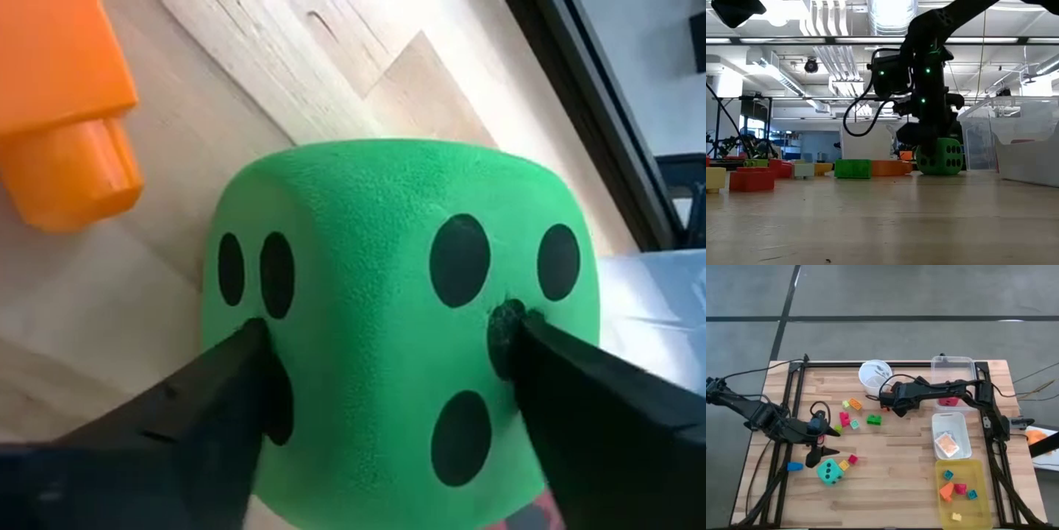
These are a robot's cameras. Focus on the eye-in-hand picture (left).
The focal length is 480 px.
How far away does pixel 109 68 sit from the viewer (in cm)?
8.3

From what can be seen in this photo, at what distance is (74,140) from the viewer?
0.086 meters

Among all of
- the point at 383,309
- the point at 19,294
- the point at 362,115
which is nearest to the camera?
the point at 383,309

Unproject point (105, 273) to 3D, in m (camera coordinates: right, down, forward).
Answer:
(-0.059, 0.002, 0.113)

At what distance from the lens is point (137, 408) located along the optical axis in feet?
0.218

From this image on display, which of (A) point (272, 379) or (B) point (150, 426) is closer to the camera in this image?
(B) point (150, 426)

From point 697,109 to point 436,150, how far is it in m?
2.648

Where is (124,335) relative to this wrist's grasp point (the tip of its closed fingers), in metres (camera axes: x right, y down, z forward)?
(-0.066, -0.001, 0.007)

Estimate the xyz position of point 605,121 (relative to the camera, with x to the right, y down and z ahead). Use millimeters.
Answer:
(120, -68, 225)

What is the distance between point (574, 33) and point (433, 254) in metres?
0.179

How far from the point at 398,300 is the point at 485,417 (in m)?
0.032

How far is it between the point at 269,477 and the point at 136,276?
59 mm

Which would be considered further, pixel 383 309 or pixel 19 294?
pixel 19 294

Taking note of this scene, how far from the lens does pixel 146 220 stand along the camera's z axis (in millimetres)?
117

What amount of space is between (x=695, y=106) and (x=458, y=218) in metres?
2.635

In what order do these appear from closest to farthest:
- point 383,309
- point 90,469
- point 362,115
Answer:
point 90,469
point 383,309
point 362,115

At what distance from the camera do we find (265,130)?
0.438ft

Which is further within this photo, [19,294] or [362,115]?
[362,115]

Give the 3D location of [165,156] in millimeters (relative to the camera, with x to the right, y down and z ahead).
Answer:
(-47, -27, 119)

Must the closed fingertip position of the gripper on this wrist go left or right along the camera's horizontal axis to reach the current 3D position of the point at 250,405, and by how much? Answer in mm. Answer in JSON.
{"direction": "left", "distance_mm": 29}

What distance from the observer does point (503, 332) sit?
0.094 m

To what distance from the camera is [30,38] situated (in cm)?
7.6

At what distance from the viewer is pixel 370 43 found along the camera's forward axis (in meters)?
0.151

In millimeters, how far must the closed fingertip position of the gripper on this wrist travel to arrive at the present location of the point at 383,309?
33

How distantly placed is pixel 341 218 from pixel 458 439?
0.150 feet

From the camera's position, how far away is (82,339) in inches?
4.39

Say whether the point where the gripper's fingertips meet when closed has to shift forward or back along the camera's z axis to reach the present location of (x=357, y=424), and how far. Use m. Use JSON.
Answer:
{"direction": "back", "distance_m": 0.029}
